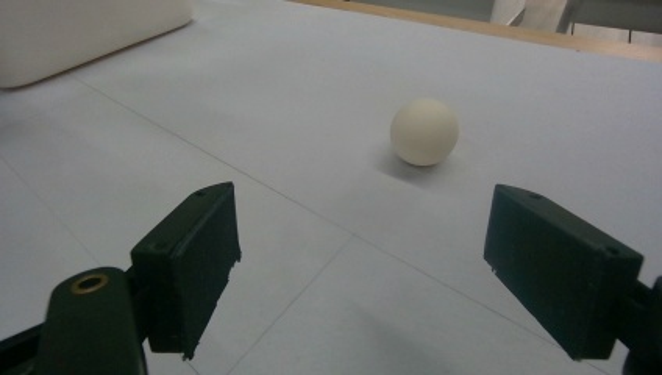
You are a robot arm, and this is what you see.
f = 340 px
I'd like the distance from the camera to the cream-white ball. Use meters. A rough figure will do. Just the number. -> 0.19
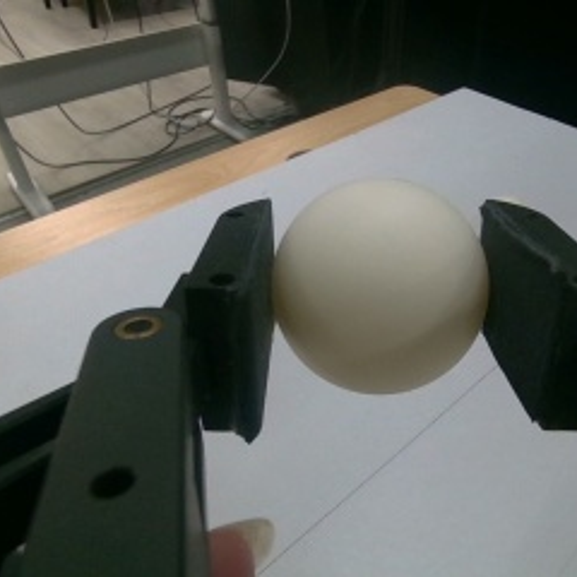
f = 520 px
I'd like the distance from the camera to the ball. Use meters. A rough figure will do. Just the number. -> 0.10
